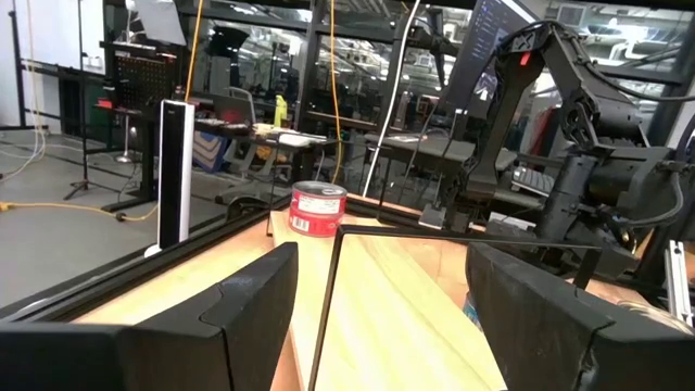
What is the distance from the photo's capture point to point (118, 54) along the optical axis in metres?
2.257

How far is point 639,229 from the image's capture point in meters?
0.380

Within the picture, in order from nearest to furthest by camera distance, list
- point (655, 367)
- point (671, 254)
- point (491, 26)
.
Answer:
point (655, 367) → point (671, 254) → point (491, 26)

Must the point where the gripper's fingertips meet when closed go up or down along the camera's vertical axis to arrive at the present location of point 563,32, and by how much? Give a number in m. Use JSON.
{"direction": "up", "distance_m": 0.267}

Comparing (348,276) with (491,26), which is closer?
(348,276)

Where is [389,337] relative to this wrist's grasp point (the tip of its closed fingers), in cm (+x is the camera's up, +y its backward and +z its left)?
(-11.0, -21.9, -2.6)

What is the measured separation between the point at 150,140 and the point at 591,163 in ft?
9.694

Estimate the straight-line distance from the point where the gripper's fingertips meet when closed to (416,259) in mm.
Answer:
534

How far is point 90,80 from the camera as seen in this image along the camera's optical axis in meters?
3.490

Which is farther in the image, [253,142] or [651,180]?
[253,142]

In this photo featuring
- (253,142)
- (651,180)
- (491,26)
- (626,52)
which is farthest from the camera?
(626,52)

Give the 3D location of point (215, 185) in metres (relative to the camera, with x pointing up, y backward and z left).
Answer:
(0.142, -3.542, 1.361)

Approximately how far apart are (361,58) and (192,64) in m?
1.851

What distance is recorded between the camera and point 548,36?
0.524 m

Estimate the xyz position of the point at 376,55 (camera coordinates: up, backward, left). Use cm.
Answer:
(142.8, -349.7, -25.6)

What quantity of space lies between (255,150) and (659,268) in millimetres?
2839

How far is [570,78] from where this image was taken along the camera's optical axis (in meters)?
0.467

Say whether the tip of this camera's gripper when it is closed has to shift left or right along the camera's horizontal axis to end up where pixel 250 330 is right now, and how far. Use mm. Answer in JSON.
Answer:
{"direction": "left", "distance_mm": 29}

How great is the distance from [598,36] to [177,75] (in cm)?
354.5

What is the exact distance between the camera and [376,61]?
3.503 m

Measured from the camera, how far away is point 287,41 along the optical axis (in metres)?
3.561

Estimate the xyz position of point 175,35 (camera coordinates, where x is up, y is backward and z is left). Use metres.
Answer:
(1.631, -3.469, 1.743)

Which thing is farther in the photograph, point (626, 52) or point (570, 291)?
point (626, 52)

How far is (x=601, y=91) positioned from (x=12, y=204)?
330.1 centimetres

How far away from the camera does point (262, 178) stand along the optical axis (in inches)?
125.40

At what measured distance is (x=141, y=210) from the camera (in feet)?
8.887

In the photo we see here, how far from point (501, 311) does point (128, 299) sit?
0.406 meters
